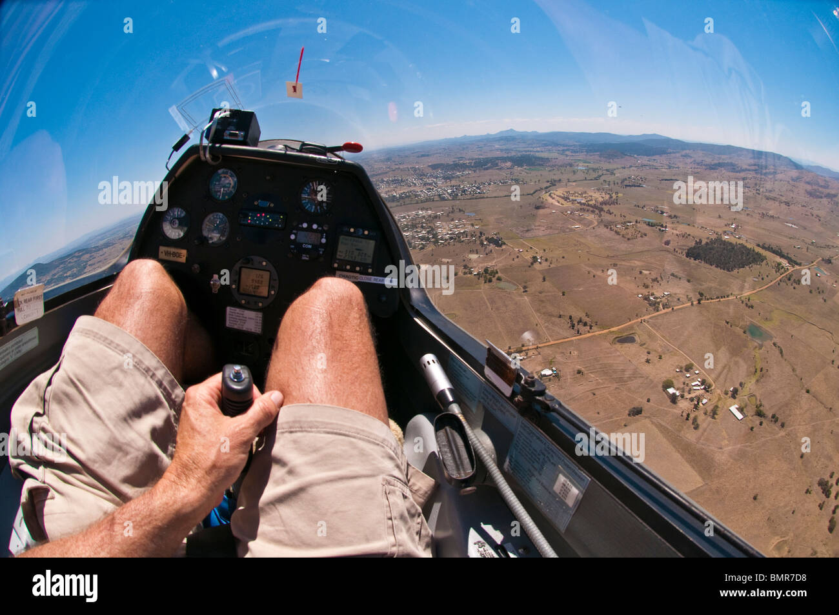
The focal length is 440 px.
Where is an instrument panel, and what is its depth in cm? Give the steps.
Location: (266, 241)
Edges: (133, 251), (384, 233)
Apparent size = √((384 - 133)² + (251 - 233)²) = 252 px
Actual size ≈ 51.3 cm
Distance from the camera = focal length × actual size / apparent size = 440 × 51.3 / 252 = 89.6 cm
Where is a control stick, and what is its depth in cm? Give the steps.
Location: (235, 389)
Edges: (235, 415), (237, 364)
Apparent size = √((237 - 235)² + (415 - 364)²) = 51 px
Actual size ≈ 5.8 cm
Distance from the camera = focal length × actual size / apparent size = 440 × 5.8 / 51 = 50.0 cm
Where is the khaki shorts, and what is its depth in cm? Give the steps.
Location: (135, 447)
Edges: (14, 413), (420, 511)
Apparent size = √((420 - 14)² + (511 - 413)²) = 418 px
Actual size ≈ 45.6 cm
Distance from the camera = focal length × actual size / apparent size = 440 × 45.6 / 418 = 48.0 cm
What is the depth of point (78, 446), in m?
0.48
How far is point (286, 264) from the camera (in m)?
0.90
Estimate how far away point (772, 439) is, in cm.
56.5
